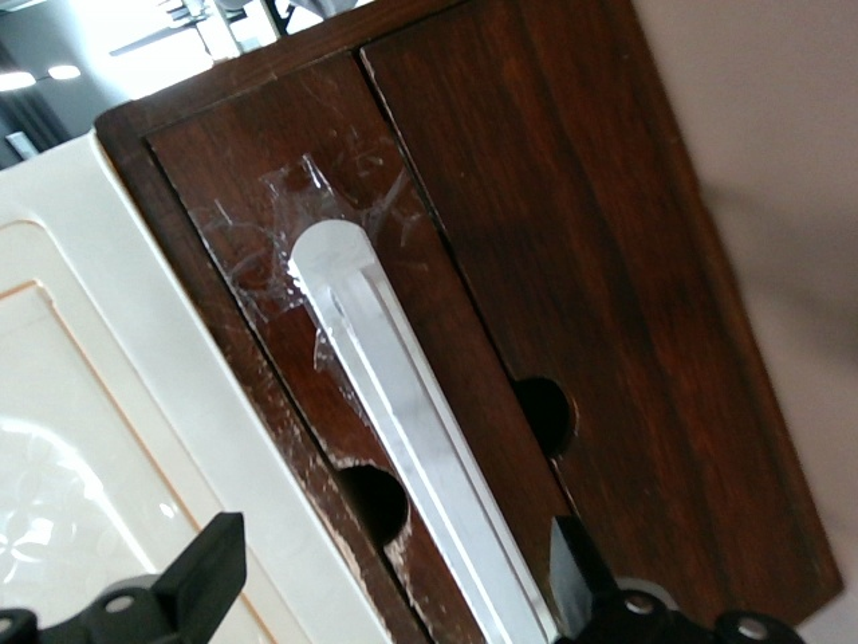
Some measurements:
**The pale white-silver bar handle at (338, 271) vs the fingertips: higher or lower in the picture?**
In the picture, the pale white-silver bar handle at (338, 271) appears higher than the fingertips.

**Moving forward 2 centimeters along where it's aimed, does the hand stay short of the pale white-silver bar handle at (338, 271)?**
yes

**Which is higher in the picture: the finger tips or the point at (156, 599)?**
In the picture, the finger tips appear higher than the point at (156, 599).

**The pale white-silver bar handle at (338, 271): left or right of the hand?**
With respect to the fingers, the pale white-silver bar handle at (338, 271) is located on the left.

